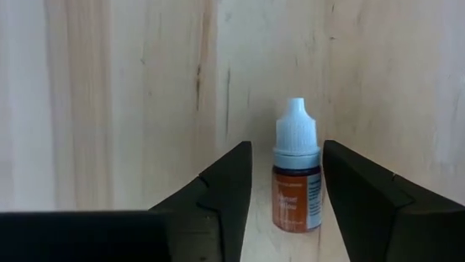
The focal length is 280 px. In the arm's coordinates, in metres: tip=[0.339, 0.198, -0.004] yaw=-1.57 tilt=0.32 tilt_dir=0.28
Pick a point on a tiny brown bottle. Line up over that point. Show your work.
Tiny brown bottle: pixel (296, 179)
Spot straight below the gripper: (294, 155)
Offset right in the image ~ 0.001 m
Offset up in the image ~ -0.005 m
Image right, in the arm's axes = (cos(yaw), sin(yaw)) = (cos(-1.57), sin(-1.57)) = (0.001, -1.000)
Image up, in the arm's axes = (-sin(yaw), cos(yaw)) = (1.000, 0.001)
Move = offset right * image right + offset up * image up = 0.001 * (0.001, -1.000) + (-0.005) * (1.000, 0.001) = (-0.005, -0.001) m
Goal = tip + move = (0.339, 0.198) + (-0.005, -0.001) = (0.334, 0.197) m
Distance to move = sqrt((-0.005)**2 + (-0.001)**2) = 0.005 m
Lined up already (within 0.02 m)? 0.005 < 0.02, so yes
